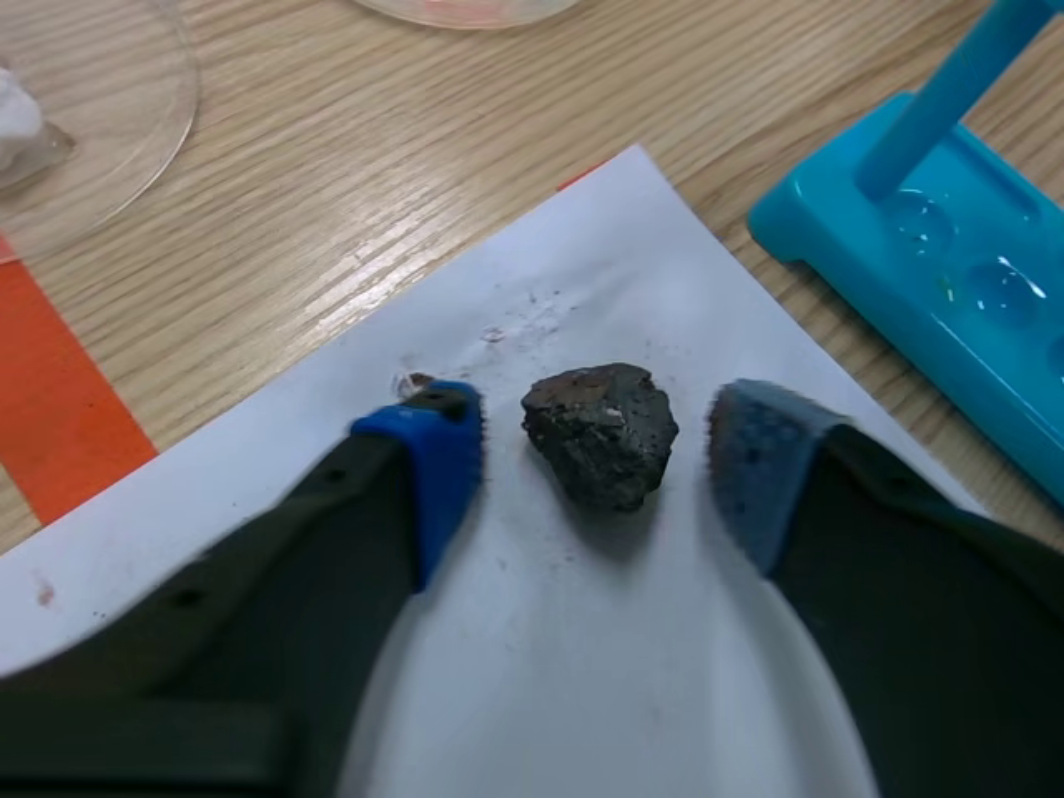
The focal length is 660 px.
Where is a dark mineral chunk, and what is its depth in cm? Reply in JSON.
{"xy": [600, 423], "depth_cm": 10.6}
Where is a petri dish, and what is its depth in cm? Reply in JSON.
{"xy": [108, 70], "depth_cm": 14.2}
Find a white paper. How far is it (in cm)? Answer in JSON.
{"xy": [574, 660], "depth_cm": 10.9}
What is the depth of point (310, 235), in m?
0.13
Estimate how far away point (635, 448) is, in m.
0.10
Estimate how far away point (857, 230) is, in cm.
13.6
